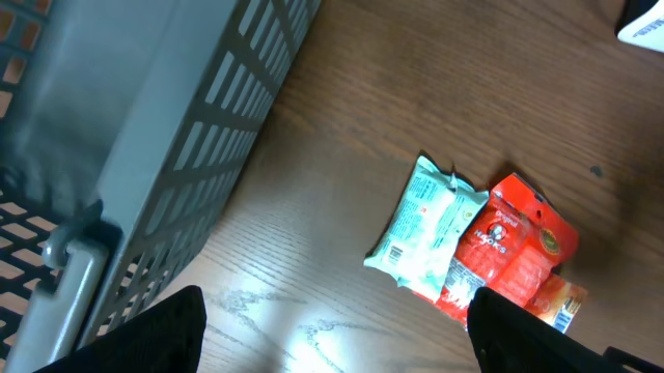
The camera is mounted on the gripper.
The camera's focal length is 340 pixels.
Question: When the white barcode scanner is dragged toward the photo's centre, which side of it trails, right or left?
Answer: right

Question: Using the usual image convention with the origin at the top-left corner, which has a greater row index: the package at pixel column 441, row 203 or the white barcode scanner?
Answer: the package

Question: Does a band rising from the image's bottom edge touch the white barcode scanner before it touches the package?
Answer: no

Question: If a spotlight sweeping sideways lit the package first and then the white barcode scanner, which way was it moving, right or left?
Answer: right

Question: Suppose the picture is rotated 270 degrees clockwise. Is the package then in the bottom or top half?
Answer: top

